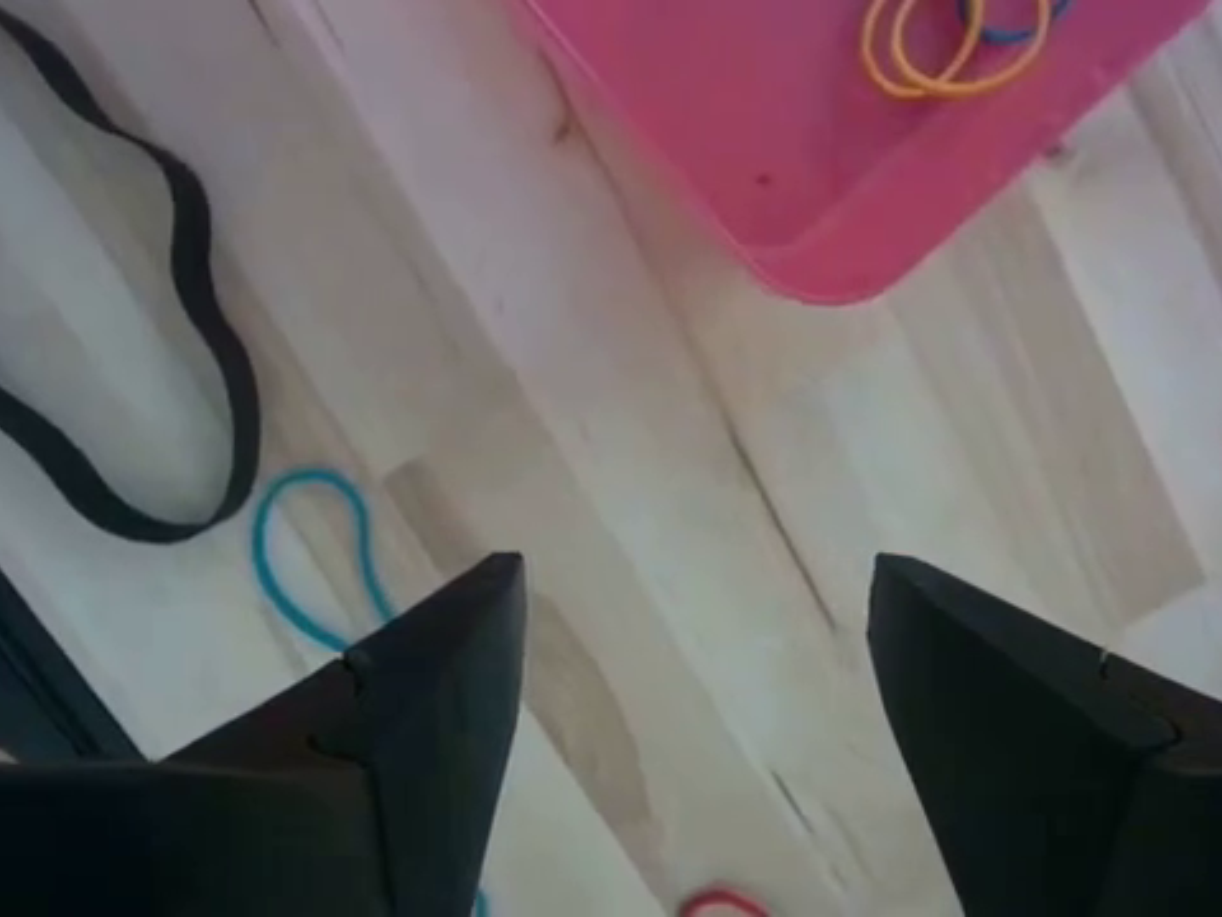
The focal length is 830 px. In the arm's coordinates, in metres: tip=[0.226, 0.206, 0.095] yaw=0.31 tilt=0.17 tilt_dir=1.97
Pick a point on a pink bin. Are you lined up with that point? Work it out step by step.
Pink bin: pixel (833, 177)
Going straight down, the gripper lands at: (682, 450)
Offset right in the picture ≈ 0.036 m
Offset up in the picture ≈ 0.067 m
Picture right, in the arm's axes = (cos(yaw), sin(yaw)) = (cos(0.31), sin(0.31)) = (0.952, 0.305)
Picture up, in the arm's axes = (-sin(yaw), cos(yaw)) = (-0.305, 0.952)
Move = offset right × picture right + offset up × picture up = 0.036 × (0.952, 0.305) + 0.067 × (-0.305, 0.952) = (0.014, 0.075) m
New position = tip + move = (0.226, 0.206) + (0.014, 0.075) = (0.240, 0.281) m
Distance to move = √(0.014² + 0.075²) = 0.076 m
Lined up (within 0.02 m)? 0.076 ≥ 0.02, so no
